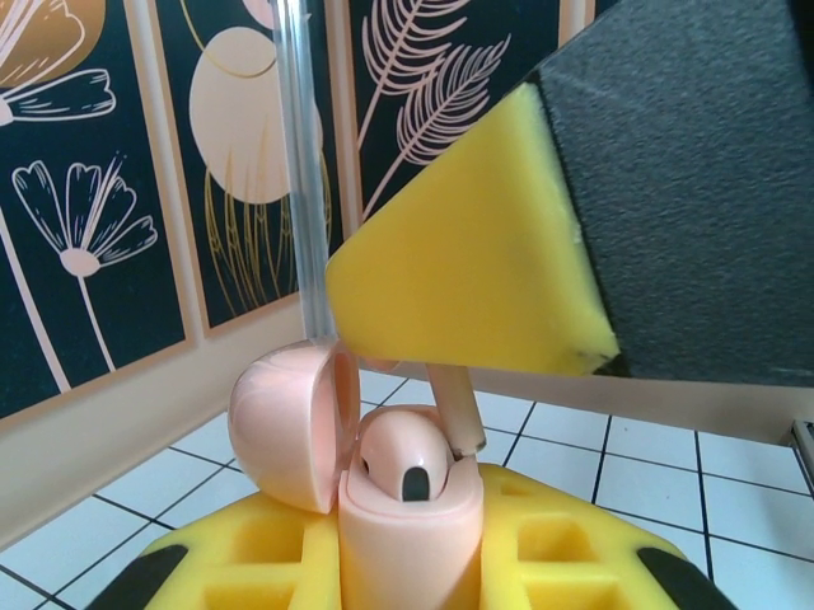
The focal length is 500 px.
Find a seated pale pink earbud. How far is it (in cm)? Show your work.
Position in the image: (405, 454)
Endpoints: (360, 456), (450, 456)
Span in pixels = 450 - 360 = 90 px
Physical span ≈ 1.4 cm
Distance = focal length × physical span / span in pixels = 500 × 1.4 / 90 = 7.8 cm
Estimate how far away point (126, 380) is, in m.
0.613
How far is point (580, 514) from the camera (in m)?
0.076
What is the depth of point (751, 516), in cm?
48.0
